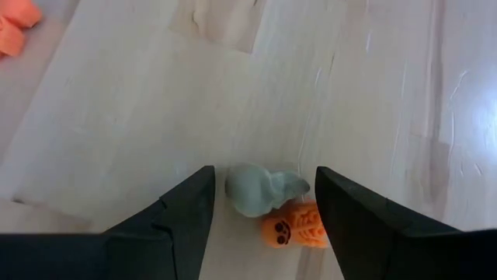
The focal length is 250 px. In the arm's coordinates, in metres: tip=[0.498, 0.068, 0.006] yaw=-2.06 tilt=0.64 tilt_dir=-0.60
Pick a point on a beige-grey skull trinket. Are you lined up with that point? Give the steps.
Beige-grey skull trinket: pixel (262, 190)
Spot straight below the gripper: (271, 181)
Offset right in the image ~ -0.005 m
Offset up in the image ~ -0.005 m
Image right, in the arm's axes = (cos(yaw), sin(yaw)) = (cos(-2.06), sin(-2.06)) = (-0.470, -0.883)
Image up, in the arm's axes = (-sin(yaw), cos(yaw)) = (0.883, -0.470)
Move = offset right * image right + offset up * image up = -0.005 * (-0.470, -0.883) + (-0.005) * (0.883, -0.470) = (-0.002, 0.007) m
Goal = tip + move = (0.498, 0.068) + (-0.002, 0.007) = (0.496, 0.075) m
Distance to move = sqrt((-0.002)**2 + 0.007**2) = 0.007 m
Lined up (within 0.02 m)? 0.007 < 0.02, so yes
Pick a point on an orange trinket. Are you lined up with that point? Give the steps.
Orange trinket: pixel (299, 226)
Spot straight below the gripper: (271, 181)
Offset right in the image ~ 0.011 m
Offset up in the image ~ -0.018 m
Image right, in the arm's axes = (cos(yaw), sin(yaw)) = (cos(-2.06), sin(-2.06)) = (-0.470, -0.883)
Image up, in the arm's axes = (-sin(yaw), cos(yaw)) = (0.883, -0.470)
Move = offset right * image right + offset up * image up = 0.011 * (-0.470, -0.883) + (-0.018) * (0.883, -0.470) = (-0.021, -0.001) m
Goal = tip + move = (0.498, 0.068) + (-0.021, -0.001) = (0.477, 0.067) m
Distance to move = sqrt((-0.021)**2 + (-0.001)**2) = 0.021 m
Lined up (within 0.02 m)? 0.021 >= 0.02, so no
